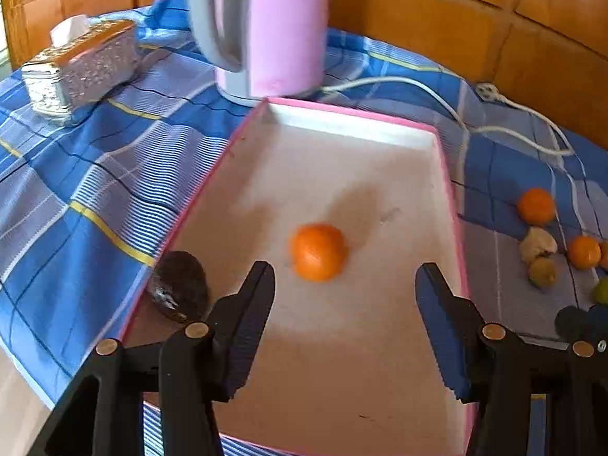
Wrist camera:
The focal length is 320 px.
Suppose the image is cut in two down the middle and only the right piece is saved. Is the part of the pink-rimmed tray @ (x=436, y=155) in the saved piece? Yes
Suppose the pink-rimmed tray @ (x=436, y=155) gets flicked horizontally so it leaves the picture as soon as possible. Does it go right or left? Right
